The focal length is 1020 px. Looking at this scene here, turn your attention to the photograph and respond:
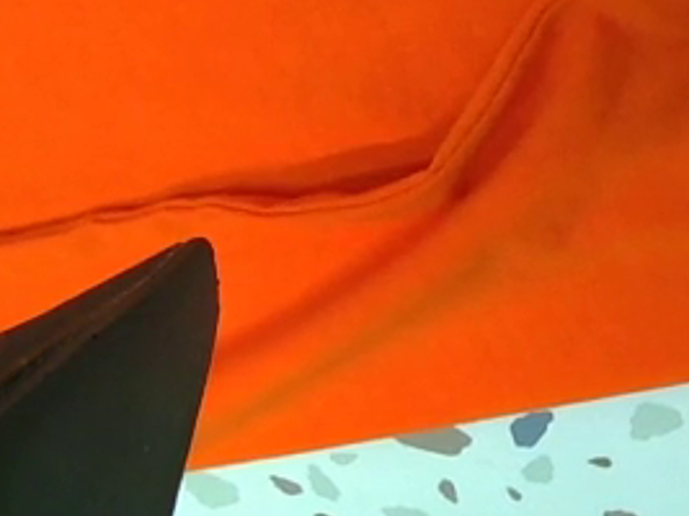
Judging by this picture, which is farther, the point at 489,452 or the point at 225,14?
the point at 489,452

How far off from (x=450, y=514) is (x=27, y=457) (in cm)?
22.8

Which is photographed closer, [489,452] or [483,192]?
[483,192]

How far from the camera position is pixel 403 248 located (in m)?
0.258

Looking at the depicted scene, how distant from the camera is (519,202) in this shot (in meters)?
0.237

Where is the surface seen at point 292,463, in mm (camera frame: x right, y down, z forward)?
(-14, 61, 323)

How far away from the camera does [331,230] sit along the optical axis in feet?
0.886

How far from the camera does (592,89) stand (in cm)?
21.9

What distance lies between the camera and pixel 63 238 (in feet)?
0.997

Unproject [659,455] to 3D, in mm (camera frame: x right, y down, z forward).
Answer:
(86, 54, 275)

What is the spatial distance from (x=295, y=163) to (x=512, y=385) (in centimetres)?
8.3

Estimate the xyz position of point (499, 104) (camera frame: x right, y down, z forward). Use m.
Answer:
(0.035, -0.034, 0.224)

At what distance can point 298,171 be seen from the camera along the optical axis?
0.877 feet

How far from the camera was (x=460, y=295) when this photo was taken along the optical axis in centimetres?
26.2

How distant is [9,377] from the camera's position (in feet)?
0.327

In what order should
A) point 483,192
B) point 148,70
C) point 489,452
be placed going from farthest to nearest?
point 489,452 → point 148,70 → point 483,192

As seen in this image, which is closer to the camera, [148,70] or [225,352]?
[148,70]

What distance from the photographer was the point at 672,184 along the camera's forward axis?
22.9 centimetres

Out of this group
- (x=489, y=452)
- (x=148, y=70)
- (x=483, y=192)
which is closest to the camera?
(x=483, y=192)

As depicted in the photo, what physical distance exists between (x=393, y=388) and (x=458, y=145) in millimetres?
86

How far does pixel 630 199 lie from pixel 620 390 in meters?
0.059

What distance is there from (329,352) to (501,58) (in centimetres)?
10.2
